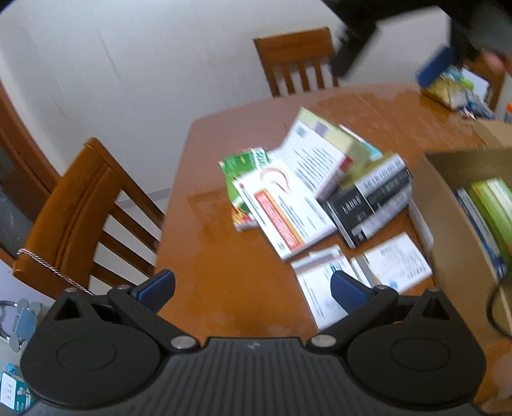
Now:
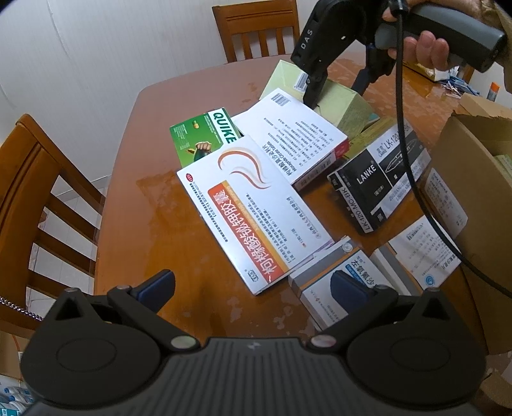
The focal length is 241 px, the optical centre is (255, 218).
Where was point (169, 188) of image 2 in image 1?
[216, 204]
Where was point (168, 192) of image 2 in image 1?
[215, 208]
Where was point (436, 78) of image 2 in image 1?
[453, 106]
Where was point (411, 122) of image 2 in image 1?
[416, 154]
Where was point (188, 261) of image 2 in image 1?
[224, 260]
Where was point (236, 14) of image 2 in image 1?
[275, 46]
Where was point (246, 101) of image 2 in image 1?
[278, 138]
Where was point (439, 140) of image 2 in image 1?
[414, 175]
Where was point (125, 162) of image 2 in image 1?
[181, 185]
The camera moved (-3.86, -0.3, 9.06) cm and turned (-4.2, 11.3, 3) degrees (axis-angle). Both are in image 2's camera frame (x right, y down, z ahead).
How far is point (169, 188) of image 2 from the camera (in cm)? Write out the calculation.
In image 1: (216, 204)
Lens distortion: too large to triangulate
Depth ~ 26.1 cm
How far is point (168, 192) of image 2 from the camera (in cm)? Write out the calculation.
In image 1: (215, 208)
Lens distortion: small
Without the rotation = (215, 208) rotated by (4.2, -11.3, -3) degrees = (162, 193)
Parallax in x = 162 - 168 = -6 px, too small to triangulate
Depth ~ 25.8 cm
